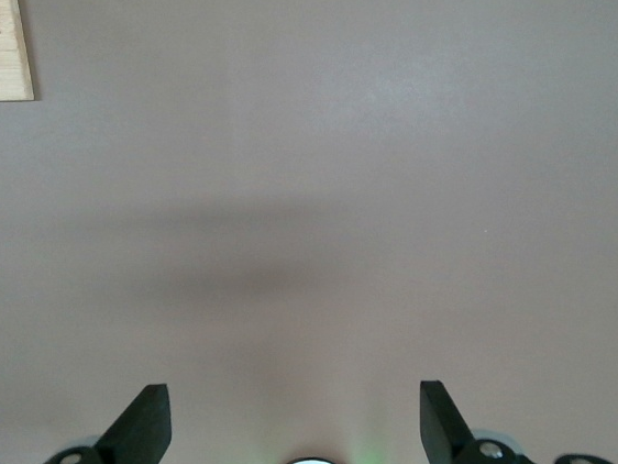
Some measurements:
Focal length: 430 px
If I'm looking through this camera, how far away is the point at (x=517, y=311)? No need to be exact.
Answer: 647 mm
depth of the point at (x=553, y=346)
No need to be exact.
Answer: 656 mm
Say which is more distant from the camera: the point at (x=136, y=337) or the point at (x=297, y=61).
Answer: the point at (x=136, y=337)
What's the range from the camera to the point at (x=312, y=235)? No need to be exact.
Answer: 637 mm
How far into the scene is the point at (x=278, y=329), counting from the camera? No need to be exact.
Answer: 671 mm
